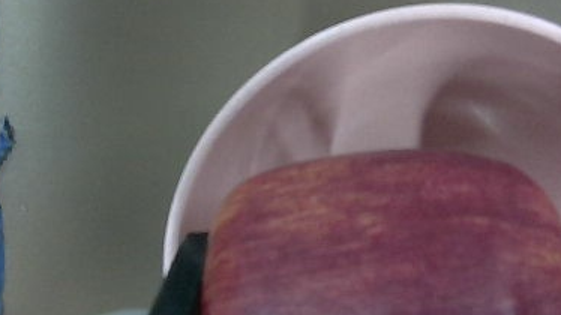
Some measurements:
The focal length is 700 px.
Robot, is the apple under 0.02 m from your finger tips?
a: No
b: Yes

a

